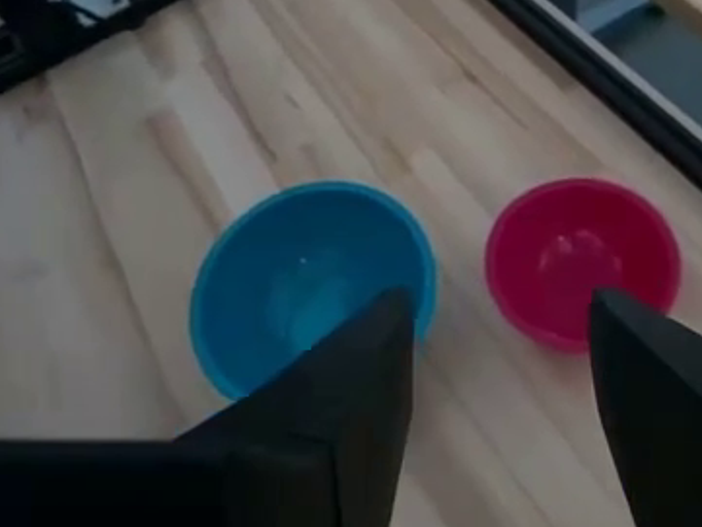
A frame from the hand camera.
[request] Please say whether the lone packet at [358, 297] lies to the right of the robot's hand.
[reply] Not in the image.
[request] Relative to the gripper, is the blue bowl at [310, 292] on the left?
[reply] Yes.
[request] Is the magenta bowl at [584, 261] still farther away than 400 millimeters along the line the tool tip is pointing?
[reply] No.
